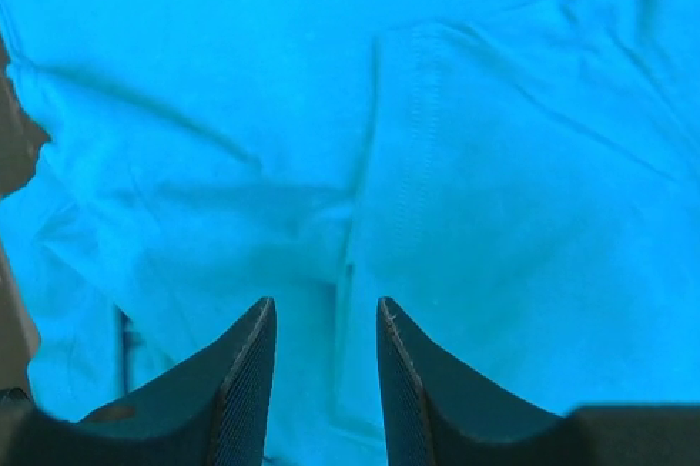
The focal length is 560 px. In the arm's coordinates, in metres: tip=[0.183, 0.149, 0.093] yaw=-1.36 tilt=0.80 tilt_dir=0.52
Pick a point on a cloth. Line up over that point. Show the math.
Cloth: at (492, 110)
Going straight down, the gripper lands at: (374, 272)
Offset right in the picture ≈ 0.039 m
Offset up in the picture ≈ 0.059 m
Picture right, in the arm's axes = (cos(yaw), sin(yaw)) = (cos(-1.36), sin(-1.36)) = (0.209, -0.978)
Picture up, in the arm's axes = (-sin(yaw), cos(yaw)) = (0.978, 0.209)
Move = offset right · picture right + offset up · picture up = 0.039 · (0.209, -0.978) + 0.059 · (0.978, 0.209) = (0.066, -0.026) m
New position = tip + move = (0.183, 0.149) + (0.066, -0.026) = (0.249, 0.123) m
Length of the move = √(0.066² + (-0.026)²) = 0.071 m
Lined up before the move (within 0.02 m)? 0.071 ≥ 0.02, so no
